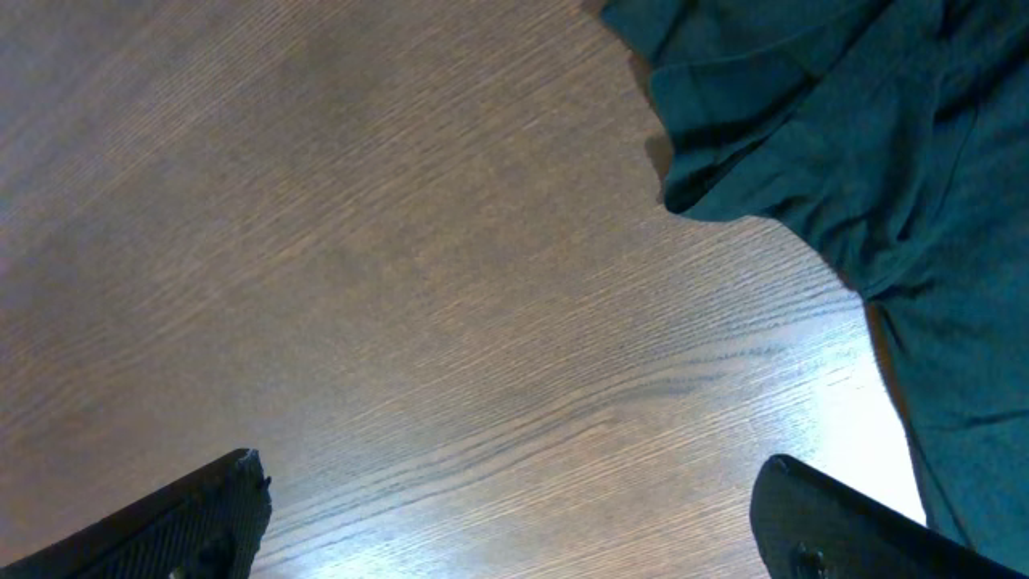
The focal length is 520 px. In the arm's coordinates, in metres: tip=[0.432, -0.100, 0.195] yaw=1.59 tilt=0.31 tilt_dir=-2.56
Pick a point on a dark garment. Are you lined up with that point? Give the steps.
Dark garment: at (841, 105)
Spot straight below the gripper: (573, 291)
Offset right in the image ≈ 0.122 m
Offset up in the image ≈ 0.094 m
Image right, in the arm's axes = (cos(yaw), sin(yaw)) = (cos(1.59), sin(1.59)) = (-0.019, 1.000)
Image up, in the arm's axes = (-sin(yaw), cos(yaw)) = (-1.000, -0.019)
Move = offset right × image right + offset up × image up = 0.122 × (-0.019, 1.000) + 0.094 × (-1.000, -0.019) = (-0.096, 0.120) m
Goal = tip + move = (0.432, -0.100) + (-0.096, 0.120) = (0.336, 0.020) m
Distance to move = √((-0.096)² + 0.120²) = 0.154 m
Lined up (within 0.02 m)? 0.154 ≥ 0.02, so no
